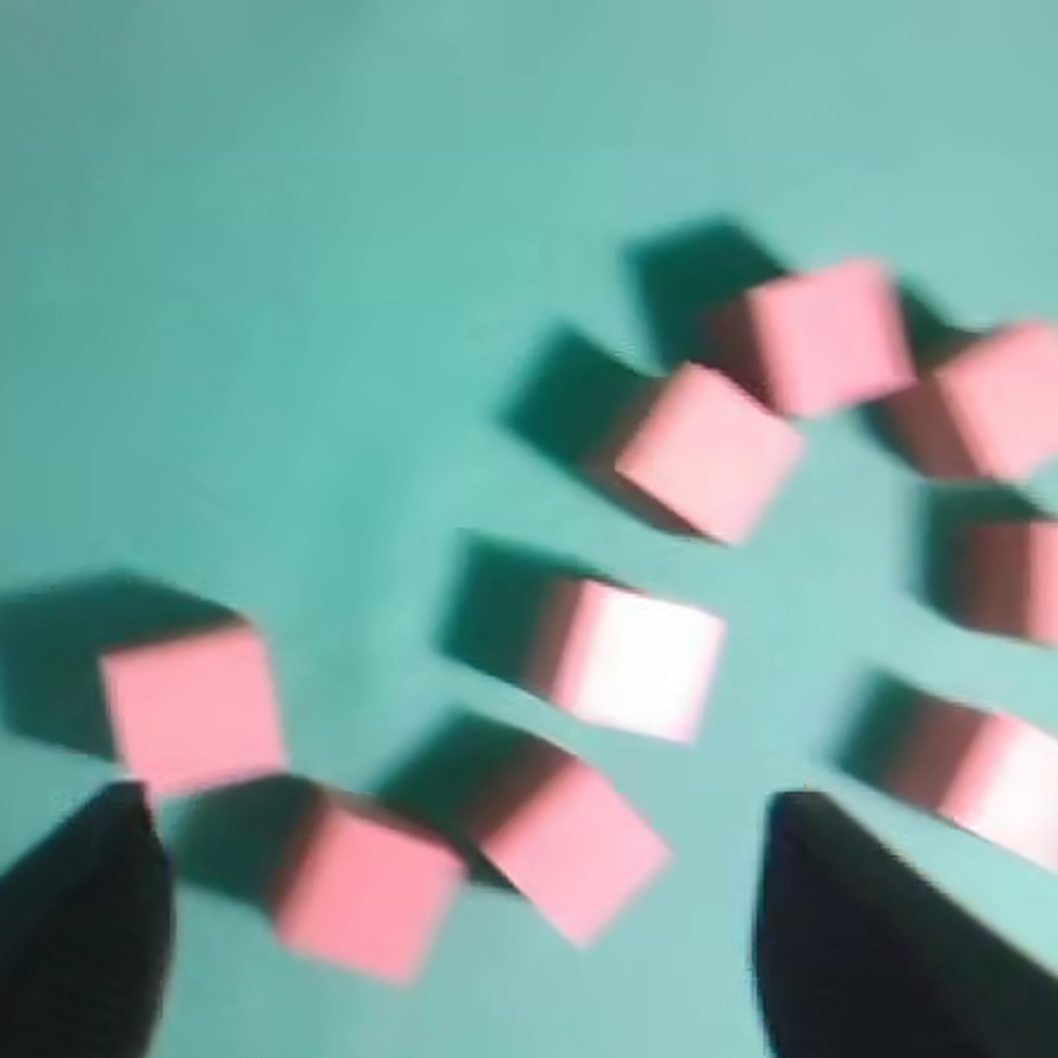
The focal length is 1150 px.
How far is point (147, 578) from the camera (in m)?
0.270
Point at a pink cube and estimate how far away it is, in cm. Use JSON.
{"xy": [1007, 401], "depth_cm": 29.6}
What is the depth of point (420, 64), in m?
0.280
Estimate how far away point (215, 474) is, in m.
0.272
